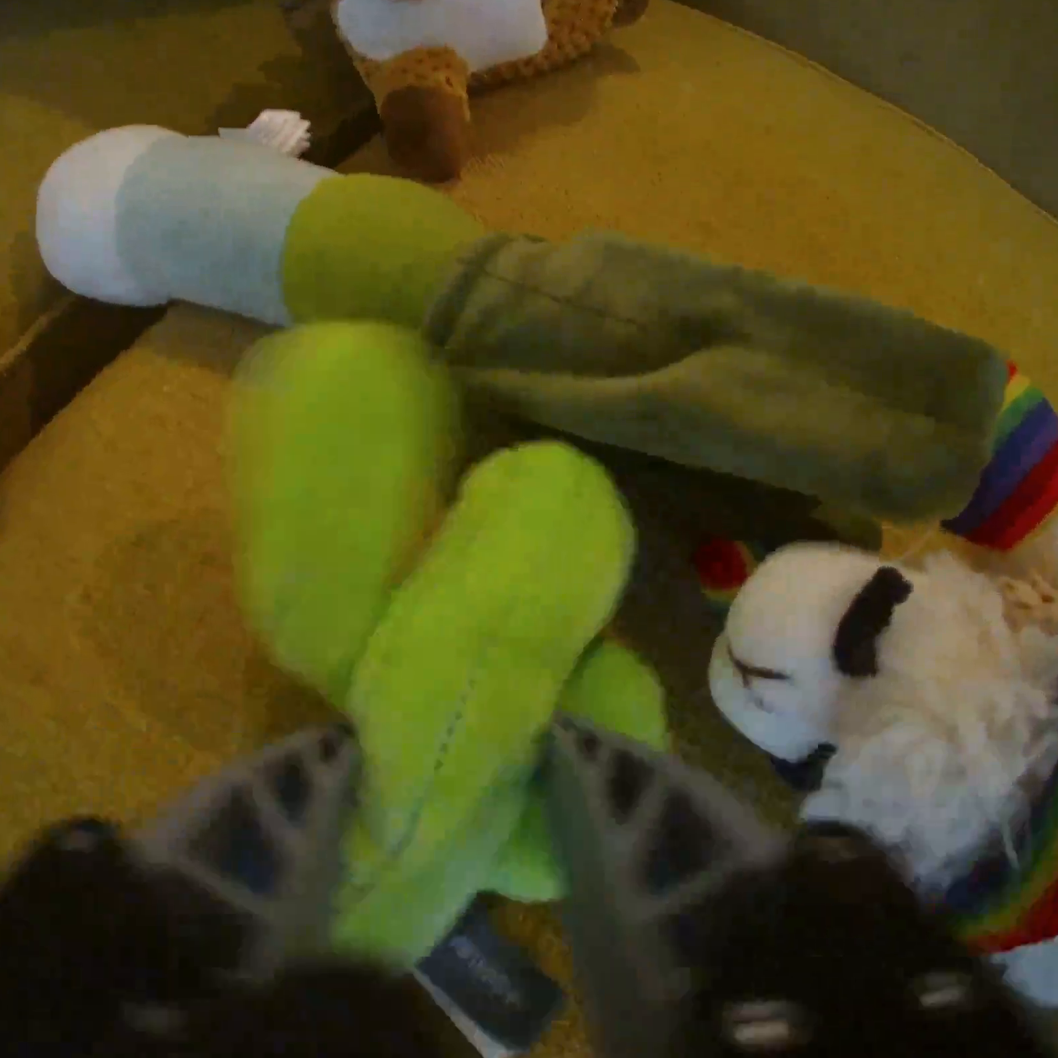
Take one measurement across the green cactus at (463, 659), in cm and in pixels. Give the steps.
Physical size ≈ 10.1 cm
Edge pixels: (369, 322), (530, 899)
Size in the image = √((530 − 369)² + (899 − 322)²) = 599 px
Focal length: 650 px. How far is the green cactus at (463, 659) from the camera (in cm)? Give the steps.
Distance from the camera = focal length × physical size ÷ size in the image = 650 × 10.1 ÷ 599 = 11.0 cm
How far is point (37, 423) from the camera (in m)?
0.199
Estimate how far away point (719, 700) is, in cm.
10.7
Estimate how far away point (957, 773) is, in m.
0.078
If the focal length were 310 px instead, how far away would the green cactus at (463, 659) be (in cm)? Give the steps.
Distance from the camera = focal length × physical size ÷ size in the image = 310 × 10.1 ÷ 599 = 5.2 cm
